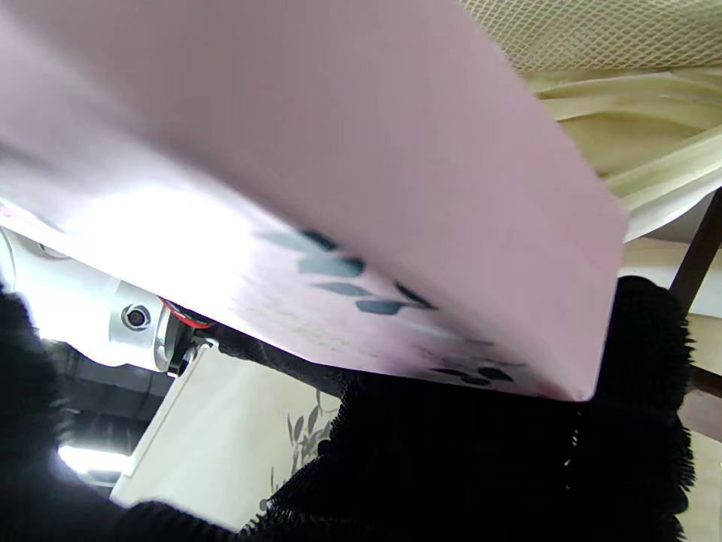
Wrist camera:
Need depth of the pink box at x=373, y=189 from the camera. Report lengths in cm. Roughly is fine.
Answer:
5 cm
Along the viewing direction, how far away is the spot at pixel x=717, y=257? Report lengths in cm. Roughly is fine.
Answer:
39 cm
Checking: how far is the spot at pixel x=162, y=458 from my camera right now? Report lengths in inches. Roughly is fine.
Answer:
37 in
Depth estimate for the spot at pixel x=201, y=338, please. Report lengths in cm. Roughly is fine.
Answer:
23 cm
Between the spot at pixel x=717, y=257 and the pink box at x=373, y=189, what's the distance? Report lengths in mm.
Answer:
493 mm
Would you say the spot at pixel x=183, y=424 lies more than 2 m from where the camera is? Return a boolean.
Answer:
False
